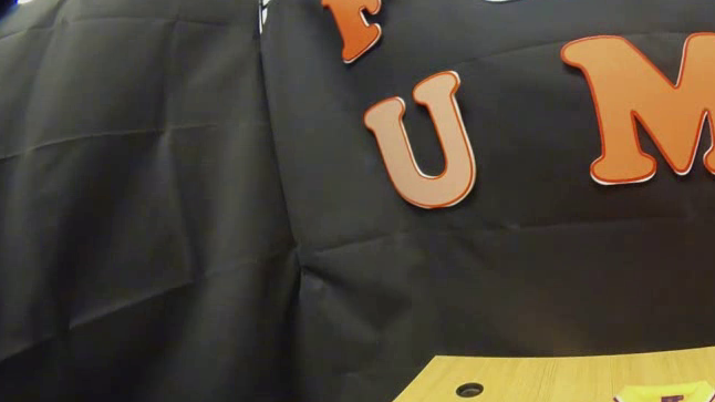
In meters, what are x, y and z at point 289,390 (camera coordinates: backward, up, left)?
(-0.710, -0.487, 0.182)

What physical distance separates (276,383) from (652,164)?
2.983 ft

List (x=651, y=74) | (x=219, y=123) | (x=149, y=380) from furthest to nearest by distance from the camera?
(x=219, y=123)
(x=149, y=380)
(x=651, y=74)

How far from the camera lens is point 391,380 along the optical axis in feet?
2.43

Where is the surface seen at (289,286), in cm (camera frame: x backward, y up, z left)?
(-81.7, -22.4, 16.8)

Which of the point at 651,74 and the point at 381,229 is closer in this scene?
the point at 651,74

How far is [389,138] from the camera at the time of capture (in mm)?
772

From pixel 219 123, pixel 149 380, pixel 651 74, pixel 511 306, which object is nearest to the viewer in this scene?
pixel 651 74

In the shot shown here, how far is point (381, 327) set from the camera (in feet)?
2.57

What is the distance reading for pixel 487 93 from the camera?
2.069 feet

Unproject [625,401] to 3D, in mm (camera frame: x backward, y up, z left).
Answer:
(-339, -335, -405)

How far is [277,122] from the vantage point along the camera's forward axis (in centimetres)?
91.3

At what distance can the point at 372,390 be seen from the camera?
0.74 m

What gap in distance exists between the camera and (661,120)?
410mm

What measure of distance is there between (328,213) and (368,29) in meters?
0.53

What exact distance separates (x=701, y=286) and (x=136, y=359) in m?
1.05

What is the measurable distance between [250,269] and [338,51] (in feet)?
2.08

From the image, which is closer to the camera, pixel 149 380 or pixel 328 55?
pixel 149 380

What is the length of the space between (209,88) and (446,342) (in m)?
0.91

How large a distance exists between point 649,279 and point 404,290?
0.52 meters

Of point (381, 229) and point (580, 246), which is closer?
point (580, 246)

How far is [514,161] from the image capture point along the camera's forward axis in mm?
614

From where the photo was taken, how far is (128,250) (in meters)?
0.56
